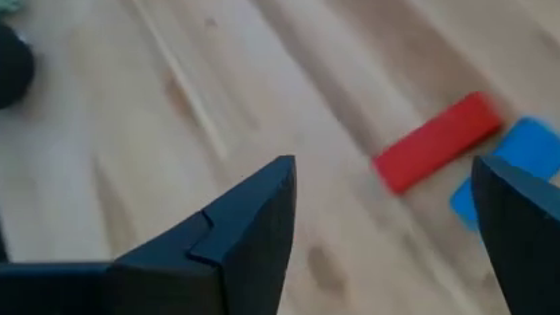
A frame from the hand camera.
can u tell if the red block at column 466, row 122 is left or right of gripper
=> Right
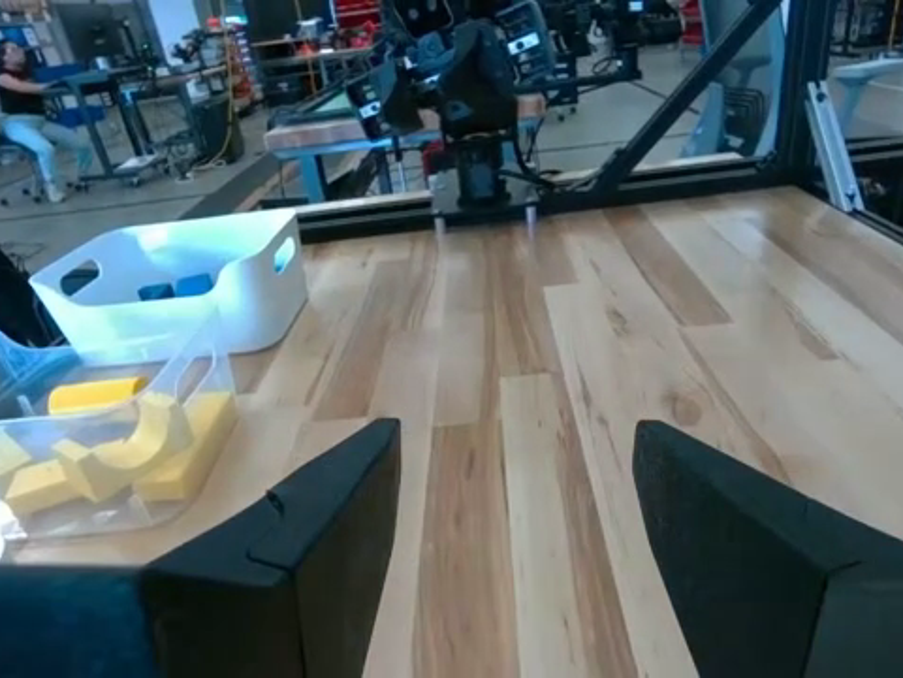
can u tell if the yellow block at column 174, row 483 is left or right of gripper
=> Left
